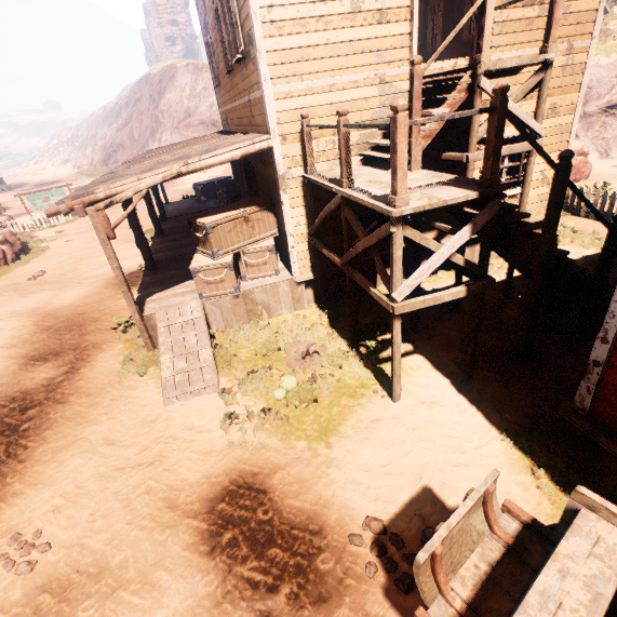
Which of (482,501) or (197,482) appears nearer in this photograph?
(482,501)

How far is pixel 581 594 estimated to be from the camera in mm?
2418

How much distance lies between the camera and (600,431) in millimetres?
4006

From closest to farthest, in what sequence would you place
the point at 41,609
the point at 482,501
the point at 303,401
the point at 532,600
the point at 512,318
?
the point at 532,600, the point at 482,501, the point at 41,609, the point at 303,401, the point at 512,318

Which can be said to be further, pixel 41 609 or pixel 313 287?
pixel 313 287

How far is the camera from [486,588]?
2.95 metres

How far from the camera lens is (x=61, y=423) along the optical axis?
21.6 ft

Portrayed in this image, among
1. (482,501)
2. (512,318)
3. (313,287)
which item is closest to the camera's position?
(482,501)

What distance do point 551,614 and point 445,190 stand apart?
4383mm

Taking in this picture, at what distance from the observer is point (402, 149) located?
4.04 m

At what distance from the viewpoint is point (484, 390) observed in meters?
6.09

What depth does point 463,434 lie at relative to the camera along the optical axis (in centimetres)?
538

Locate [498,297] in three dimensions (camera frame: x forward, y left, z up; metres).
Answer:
(8.57, -4.61, 0.27)

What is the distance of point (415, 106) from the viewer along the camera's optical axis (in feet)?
18.9

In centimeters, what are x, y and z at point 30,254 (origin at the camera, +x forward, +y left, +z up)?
(1721, 1423, 277)

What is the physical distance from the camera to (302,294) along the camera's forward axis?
29.4 feet

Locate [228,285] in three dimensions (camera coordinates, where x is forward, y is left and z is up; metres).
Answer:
(8.22, 1.92, 0.55)

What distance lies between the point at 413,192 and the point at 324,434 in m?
3.94

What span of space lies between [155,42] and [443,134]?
275 feet

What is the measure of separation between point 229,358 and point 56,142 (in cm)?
8177

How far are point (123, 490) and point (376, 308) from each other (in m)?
6.43

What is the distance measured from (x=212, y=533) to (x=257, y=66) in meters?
7.87

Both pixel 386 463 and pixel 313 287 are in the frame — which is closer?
pixel 386 463
